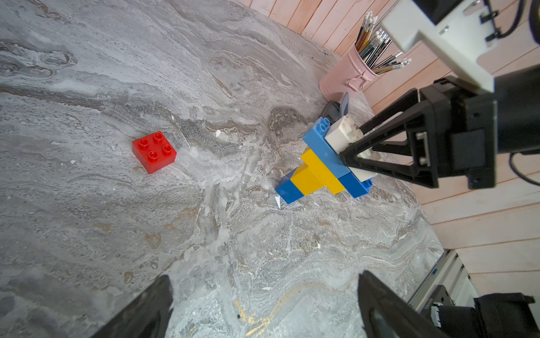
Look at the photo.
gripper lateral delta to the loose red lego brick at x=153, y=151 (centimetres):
left: 12
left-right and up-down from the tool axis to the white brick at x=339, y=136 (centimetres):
right: 8; up: 3
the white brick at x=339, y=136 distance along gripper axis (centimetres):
13
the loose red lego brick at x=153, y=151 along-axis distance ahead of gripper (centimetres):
12
